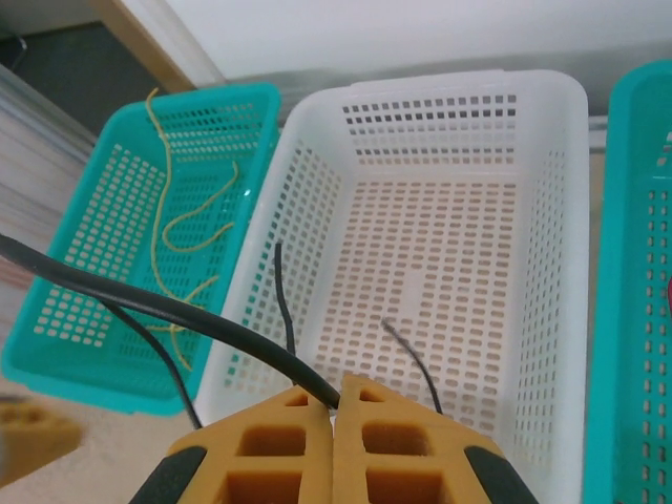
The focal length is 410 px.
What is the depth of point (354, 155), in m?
0.465
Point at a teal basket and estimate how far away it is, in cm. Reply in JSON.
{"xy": [68, 349], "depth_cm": 47.1}
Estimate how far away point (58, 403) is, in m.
0.515
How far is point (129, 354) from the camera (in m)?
0.498
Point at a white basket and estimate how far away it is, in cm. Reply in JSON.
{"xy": [423, 200], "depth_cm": 44.0}
